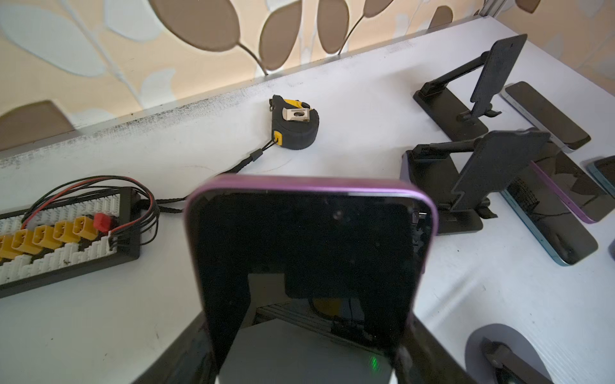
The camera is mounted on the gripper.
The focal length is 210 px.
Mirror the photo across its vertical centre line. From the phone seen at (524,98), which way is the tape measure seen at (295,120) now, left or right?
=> right
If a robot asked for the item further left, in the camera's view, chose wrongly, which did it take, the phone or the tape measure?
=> the phone
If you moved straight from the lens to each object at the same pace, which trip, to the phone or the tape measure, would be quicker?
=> the tape measure
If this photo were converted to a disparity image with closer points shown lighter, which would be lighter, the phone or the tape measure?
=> the tape measure
